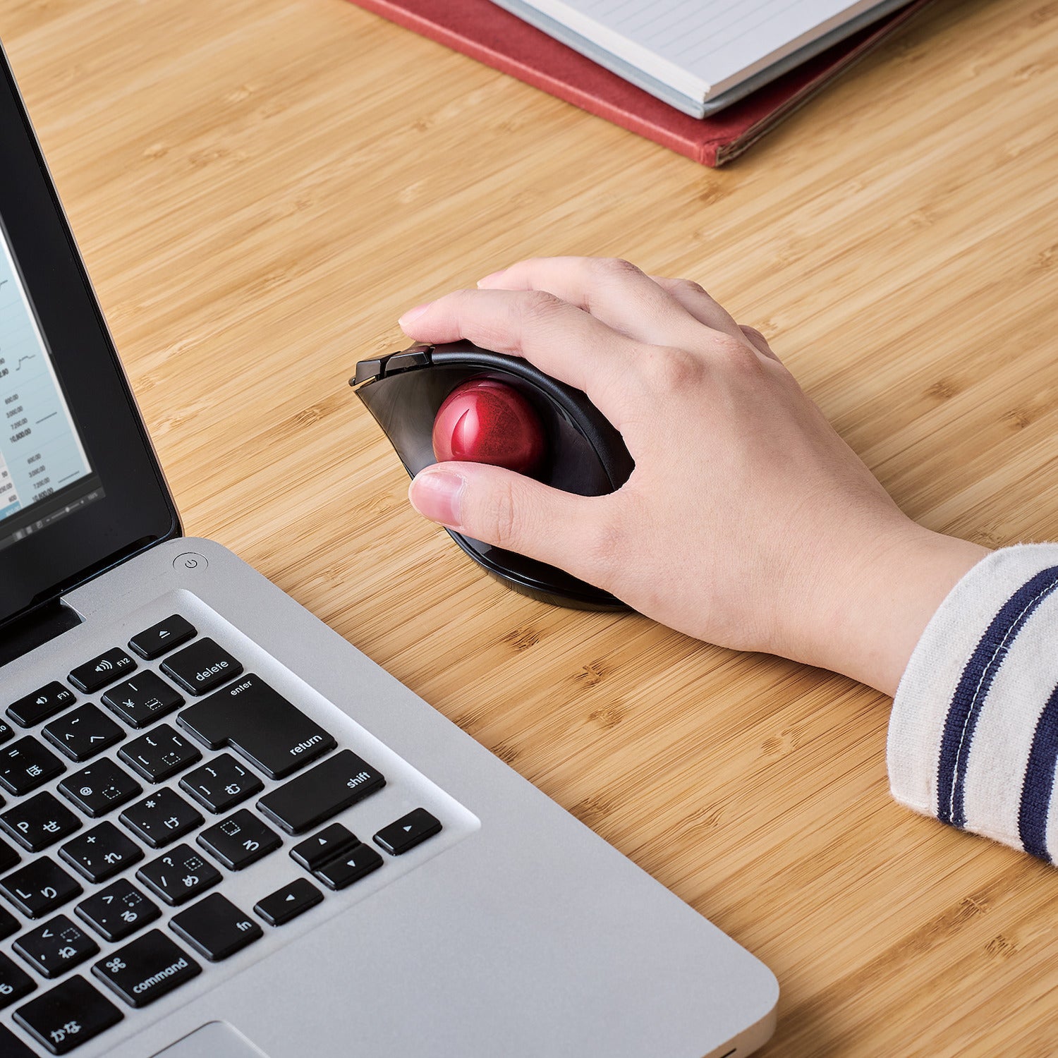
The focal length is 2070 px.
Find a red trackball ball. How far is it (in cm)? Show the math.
Pixel: (489, 427)
Edge pixels: (437, 412), (544, 444)
Span in the image = √((544 − 437)² + (444 − 412)²) = 112 px
Real span ≈ 3.3 cm
Distance from the camera = focal length × real span ÷ span in the image = 2070 × 3.3 ÷ 112 = 61.0 cm
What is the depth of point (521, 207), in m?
0.77
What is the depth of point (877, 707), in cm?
58.4
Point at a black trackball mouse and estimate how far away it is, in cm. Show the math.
Pixel: (503, 416)
Edge pixels: (393, 353), (624, 604)
Span in the image = √((624 − 393)² + (604 − 353)²) = 341 px
Real span ≈ 10.2 cm
Distance from the camera = focal length × real span ÷ span in the image = 2070 × 10.2 ÷ 341 = 61.9 cm
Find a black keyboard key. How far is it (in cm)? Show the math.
Pixel: (257, 728)
Edge pixels: (187, 707), (333, 747)
Span in the image = √((333 − 187)² + (747 − 707)²) = 151 px
Real span ≈ 4.1 cm
Distance from the camera = focal length × real span ÷ span in the image = 2070 × 4.1 ÷ 151 = 56.2 cm
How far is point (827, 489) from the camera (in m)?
0.60
